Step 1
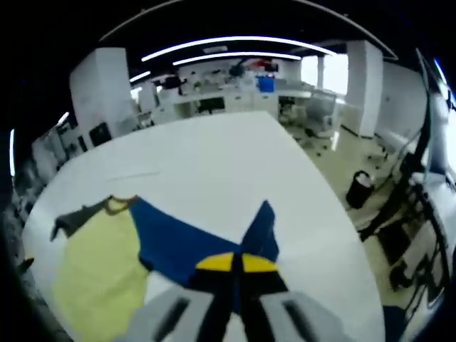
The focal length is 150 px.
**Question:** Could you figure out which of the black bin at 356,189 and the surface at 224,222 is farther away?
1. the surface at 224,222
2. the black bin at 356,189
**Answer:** 2

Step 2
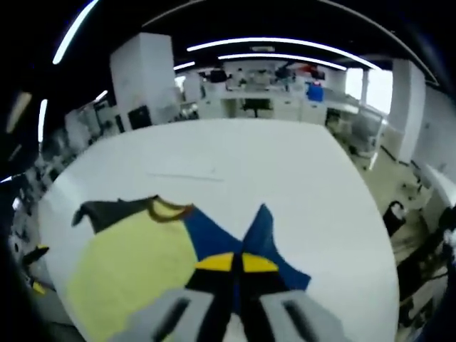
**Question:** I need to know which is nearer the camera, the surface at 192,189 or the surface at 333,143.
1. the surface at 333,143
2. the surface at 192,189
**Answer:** 2

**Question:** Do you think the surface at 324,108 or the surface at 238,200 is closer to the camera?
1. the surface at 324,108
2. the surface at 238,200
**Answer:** 2

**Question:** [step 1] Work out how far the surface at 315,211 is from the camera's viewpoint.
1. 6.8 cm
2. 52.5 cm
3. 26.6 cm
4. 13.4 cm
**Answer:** 3

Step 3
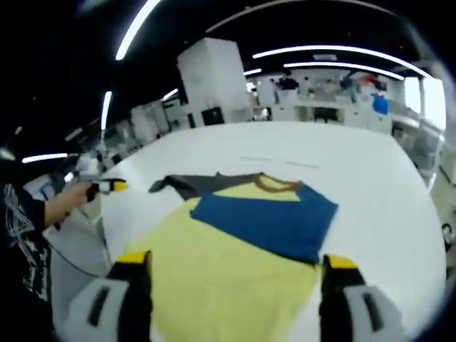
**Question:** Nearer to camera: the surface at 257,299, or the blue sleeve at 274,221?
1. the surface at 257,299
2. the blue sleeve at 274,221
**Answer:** 1

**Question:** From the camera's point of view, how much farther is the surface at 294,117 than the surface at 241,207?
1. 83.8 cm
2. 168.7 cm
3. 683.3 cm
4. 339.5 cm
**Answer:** 2

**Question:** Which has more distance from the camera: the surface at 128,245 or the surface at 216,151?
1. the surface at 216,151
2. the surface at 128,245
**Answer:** 1

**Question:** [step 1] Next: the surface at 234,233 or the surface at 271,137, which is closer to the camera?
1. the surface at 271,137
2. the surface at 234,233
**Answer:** 2

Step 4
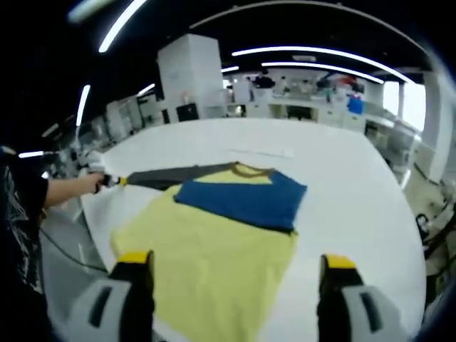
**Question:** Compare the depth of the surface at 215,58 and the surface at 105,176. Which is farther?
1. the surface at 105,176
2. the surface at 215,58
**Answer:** 2

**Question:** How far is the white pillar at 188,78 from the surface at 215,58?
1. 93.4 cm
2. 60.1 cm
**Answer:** 1

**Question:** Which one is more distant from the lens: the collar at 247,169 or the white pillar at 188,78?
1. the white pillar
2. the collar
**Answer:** 1

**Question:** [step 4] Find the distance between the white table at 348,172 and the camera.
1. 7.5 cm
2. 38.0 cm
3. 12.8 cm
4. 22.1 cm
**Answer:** 2

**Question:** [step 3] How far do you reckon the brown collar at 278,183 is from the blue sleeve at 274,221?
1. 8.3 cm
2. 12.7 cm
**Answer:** 2

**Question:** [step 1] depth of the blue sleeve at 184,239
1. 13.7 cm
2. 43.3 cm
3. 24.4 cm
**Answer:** 3

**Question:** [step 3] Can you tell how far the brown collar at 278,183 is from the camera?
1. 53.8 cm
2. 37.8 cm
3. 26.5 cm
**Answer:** 2

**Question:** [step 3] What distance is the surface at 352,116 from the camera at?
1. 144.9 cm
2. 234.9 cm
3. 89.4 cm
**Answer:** 1

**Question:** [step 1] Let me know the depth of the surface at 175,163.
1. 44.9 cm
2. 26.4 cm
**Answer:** 1

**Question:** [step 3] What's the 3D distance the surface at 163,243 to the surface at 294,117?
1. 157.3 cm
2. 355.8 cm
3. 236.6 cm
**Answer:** 3

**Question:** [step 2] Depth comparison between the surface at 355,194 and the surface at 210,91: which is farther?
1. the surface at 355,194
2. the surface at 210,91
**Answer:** 2

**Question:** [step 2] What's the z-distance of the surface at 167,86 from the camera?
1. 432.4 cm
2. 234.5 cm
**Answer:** 2

